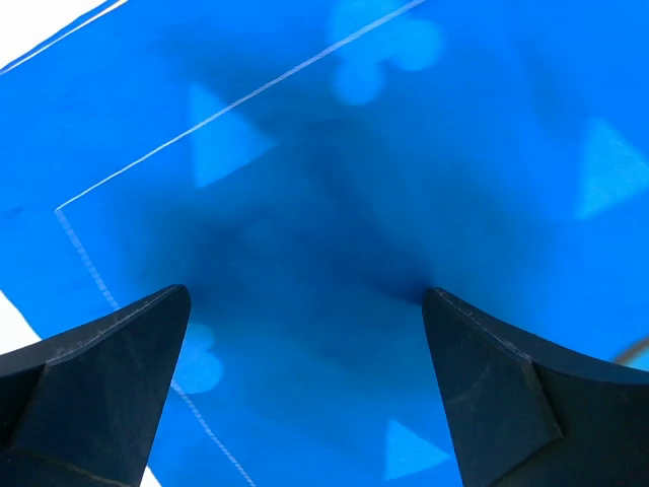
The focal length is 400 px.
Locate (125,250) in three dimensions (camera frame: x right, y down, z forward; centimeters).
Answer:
(-7.5, 0.0, 15.2)

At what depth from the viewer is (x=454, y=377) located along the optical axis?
0.379ft

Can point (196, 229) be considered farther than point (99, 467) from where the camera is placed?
Yes

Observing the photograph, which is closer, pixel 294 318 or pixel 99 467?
pixel 99 467

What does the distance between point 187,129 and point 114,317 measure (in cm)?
6.8

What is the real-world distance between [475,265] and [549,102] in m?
0.06

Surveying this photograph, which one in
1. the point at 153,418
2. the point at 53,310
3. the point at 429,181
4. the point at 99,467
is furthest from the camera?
the point at 53,310

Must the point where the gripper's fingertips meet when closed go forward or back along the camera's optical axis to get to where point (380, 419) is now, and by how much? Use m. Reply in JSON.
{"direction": "forward", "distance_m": 0.024}

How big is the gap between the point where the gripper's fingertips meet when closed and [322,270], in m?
0.01

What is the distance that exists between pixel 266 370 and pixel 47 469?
97 mm

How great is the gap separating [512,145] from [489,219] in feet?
0.09

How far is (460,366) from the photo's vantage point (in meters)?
0.11

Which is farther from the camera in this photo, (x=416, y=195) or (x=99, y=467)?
(x=416, y=195)

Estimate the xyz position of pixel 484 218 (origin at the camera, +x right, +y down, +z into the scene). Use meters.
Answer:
(0.060, -0.011, 0.144)

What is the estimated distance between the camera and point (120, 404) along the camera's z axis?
0.10 m

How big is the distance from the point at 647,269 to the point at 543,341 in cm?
9.2

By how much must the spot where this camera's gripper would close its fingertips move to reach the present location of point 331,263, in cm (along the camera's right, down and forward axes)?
(1.0, -1.2, 0.2)

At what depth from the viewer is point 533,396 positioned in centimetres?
7.3

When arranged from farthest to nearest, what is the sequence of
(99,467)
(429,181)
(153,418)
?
(429,181) → (153,418) → (99,467)

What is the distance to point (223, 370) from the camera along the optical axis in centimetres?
16.9

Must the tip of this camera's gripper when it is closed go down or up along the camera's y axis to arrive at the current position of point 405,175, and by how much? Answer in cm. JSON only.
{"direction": "up", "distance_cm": 4.3}

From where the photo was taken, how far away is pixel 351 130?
0.445 ft

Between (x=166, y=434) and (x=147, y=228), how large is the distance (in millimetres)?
98

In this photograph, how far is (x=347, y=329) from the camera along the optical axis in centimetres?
16.0

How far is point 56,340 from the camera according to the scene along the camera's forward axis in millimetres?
92

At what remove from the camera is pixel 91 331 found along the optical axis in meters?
0.10

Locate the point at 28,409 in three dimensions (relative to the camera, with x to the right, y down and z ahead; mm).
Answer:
(-51, 28, 69)
